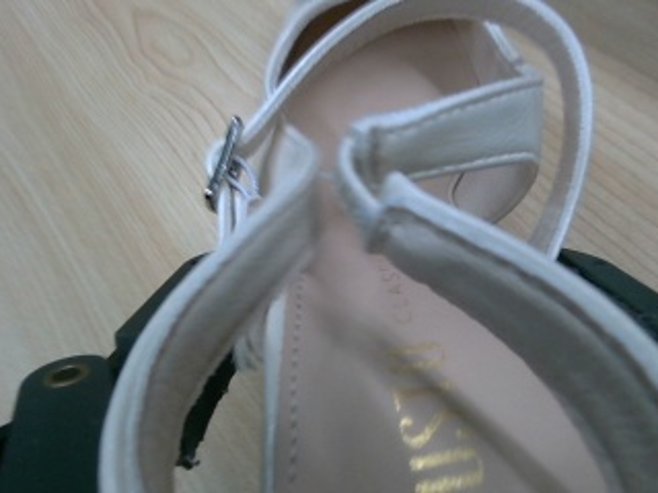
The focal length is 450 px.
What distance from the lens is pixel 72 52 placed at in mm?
194

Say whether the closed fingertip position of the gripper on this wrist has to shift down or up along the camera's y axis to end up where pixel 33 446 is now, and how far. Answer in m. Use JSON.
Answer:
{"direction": "down", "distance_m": 0.018}

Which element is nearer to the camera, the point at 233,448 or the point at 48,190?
the point at 233,448

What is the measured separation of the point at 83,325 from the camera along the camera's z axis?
140 mm

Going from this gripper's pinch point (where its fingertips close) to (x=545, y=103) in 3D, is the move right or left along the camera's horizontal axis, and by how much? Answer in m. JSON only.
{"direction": "right", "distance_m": 0.065}

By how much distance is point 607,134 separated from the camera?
150mm

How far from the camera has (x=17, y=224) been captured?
15.9 cm

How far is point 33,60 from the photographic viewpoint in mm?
194

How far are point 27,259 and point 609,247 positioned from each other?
187 mm

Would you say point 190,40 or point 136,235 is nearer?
point 136,235

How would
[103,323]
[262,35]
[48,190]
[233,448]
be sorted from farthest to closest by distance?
[262,35] → [48,190] → [103,323] → [233,448]

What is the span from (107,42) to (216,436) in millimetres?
170

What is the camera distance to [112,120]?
0.573ft

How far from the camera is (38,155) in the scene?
172 mm

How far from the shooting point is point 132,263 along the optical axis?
14.8 cm

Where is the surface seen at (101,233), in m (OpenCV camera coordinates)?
(-0.076, -0.004, 0.154)

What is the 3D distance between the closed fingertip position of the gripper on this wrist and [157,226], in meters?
0.084

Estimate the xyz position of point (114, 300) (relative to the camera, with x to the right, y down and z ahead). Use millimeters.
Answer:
(-67, 17, 143)

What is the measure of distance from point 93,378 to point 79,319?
8.7cm

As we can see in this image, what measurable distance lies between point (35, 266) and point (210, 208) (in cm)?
6.0

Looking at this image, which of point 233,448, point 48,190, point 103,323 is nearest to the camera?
point 233,448

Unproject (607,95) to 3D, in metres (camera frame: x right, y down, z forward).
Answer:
(0.102, -0.055, 0.157)

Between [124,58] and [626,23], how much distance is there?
8.07 inches

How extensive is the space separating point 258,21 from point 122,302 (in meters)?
0.129

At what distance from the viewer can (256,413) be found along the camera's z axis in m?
0.118

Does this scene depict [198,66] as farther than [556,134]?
Yes

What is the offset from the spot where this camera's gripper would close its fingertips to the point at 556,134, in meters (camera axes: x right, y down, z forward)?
(0.065, -0.045, 0.039)
